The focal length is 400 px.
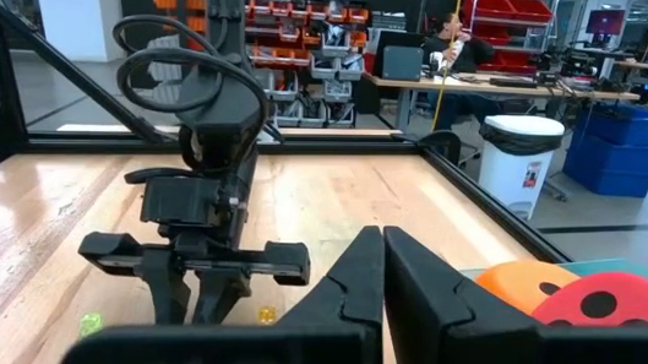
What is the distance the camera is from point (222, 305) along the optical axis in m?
0.31

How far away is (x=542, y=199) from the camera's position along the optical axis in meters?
2.63

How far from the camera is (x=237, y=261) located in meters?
0.32

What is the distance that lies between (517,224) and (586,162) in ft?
9.49

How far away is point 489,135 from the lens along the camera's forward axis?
215.6 centimetres

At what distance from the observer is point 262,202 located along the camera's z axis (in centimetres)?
56.1

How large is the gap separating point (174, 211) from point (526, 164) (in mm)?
2191

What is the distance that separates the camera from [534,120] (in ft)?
7.31

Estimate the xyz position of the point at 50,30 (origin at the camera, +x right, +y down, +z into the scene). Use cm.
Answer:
(-302.9, -168.9, 447.1)

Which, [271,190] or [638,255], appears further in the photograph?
[638,255]

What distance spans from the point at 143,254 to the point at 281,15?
1939 mm

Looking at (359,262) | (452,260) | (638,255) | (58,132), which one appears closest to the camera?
(359,262)

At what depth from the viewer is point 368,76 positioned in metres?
2.17

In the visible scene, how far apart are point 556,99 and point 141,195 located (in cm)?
254.8

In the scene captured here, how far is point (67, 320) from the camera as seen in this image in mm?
337

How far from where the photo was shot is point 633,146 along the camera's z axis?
2.60 m

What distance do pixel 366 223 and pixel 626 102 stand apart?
3.27 metres

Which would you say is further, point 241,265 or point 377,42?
point 377,42

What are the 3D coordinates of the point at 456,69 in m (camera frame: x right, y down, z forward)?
(0.889, -0.757, 2.608)

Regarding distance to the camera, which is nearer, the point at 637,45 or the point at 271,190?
the point at 271,190

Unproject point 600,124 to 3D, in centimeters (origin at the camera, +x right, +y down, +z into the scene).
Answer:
(197.6, -41.1, 271.8)

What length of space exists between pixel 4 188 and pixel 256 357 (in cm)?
67.1

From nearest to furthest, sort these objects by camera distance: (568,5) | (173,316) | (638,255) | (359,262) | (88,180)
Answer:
(359,262) → (173,316) → (88,180) → (638,255) → (568,5)
